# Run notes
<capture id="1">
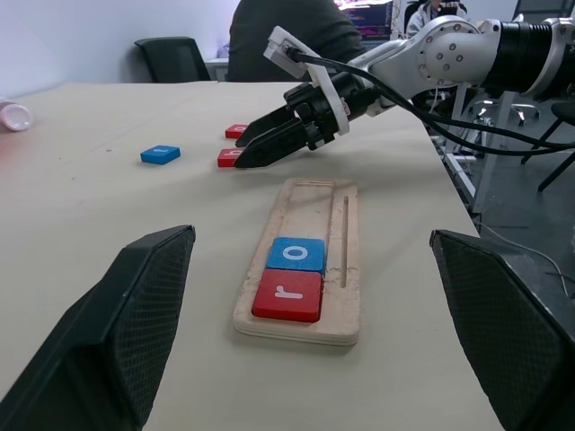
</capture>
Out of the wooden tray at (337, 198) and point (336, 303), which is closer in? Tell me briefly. Should be point (336, 303).
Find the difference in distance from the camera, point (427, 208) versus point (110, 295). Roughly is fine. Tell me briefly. by 8 inches
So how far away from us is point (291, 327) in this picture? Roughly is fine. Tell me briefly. Looks like 6 inches.
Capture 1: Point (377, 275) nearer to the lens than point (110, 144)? Yes
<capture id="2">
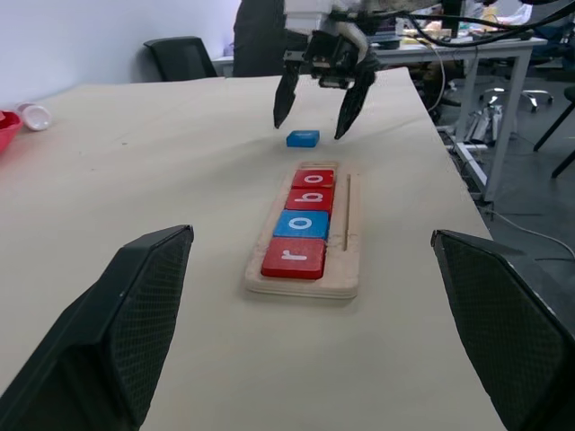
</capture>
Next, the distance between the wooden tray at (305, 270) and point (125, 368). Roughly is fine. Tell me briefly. About 5 inches, straight-line.
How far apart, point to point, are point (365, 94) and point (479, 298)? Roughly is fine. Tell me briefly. Somewhere around 12 inches.
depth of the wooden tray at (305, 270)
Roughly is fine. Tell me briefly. 7 inches or so.
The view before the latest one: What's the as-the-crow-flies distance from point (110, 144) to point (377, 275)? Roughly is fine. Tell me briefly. Just about 14 inches.
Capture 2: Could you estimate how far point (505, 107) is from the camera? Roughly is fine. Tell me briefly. I'd estimate 57 inches.
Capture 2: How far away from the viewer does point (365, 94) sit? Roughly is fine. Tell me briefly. I'd estimate 14 inches.
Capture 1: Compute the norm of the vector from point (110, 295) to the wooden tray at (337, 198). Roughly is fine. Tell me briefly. I get 9 inches.
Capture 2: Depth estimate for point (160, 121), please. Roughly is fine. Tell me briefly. About 20 inches from the camera.
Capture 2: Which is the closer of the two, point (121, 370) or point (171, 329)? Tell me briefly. Point (121, 370), I think.
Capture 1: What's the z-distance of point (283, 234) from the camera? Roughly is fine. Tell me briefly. Point (283, 234) sits about 9 inches away.
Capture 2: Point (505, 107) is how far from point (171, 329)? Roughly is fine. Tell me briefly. They're about 68 inches apart.
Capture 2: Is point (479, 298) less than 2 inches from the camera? No
